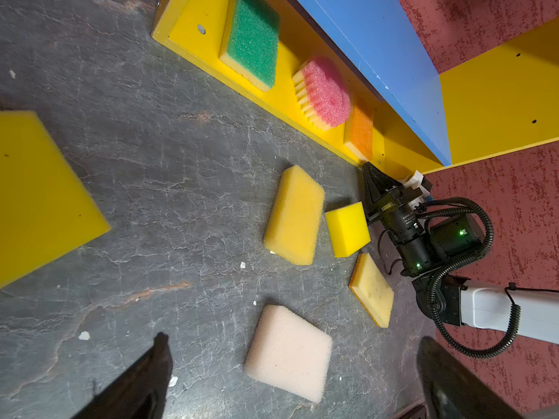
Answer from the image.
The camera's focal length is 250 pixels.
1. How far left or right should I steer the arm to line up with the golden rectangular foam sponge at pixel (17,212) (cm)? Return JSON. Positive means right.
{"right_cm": -15}
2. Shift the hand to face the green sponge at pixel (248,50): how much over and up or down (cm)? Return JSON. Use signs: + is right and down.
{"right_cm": -5, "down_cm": -11}
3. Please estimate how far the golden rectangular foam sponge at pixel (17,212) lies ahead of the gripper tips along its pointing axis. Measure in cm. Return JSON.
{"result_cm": 7}
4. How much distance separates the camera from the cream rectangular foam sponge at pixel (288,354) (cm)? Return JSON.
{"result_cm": 28}
